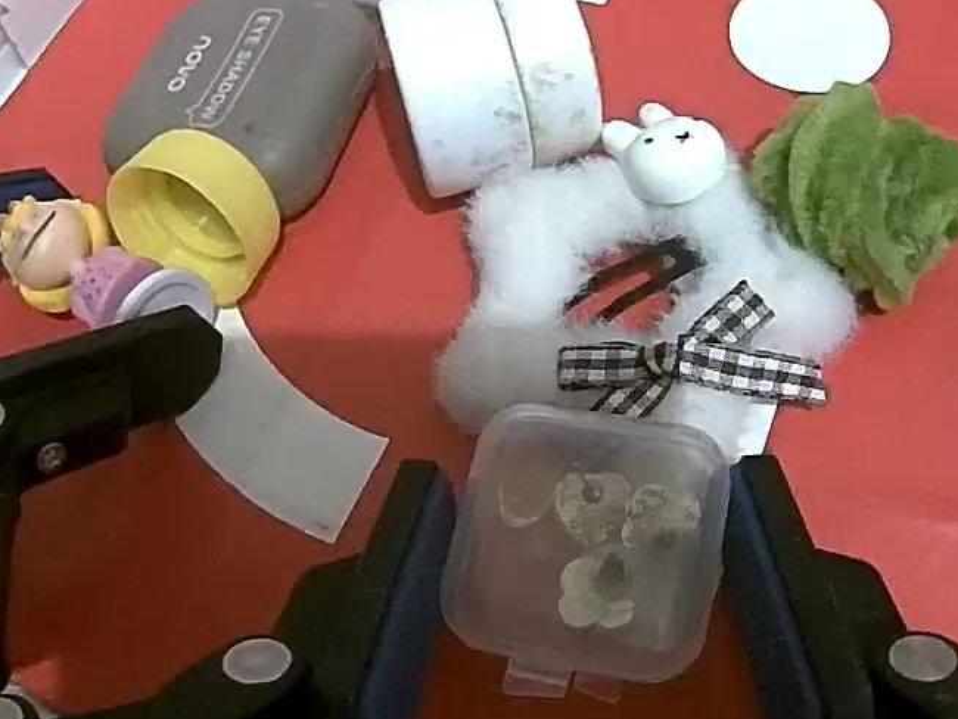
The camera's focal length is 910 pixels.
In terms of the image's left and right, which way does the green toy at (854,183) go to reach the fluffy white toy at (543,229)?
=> left
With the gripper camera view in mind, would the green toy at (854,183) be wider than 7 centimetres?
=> No.
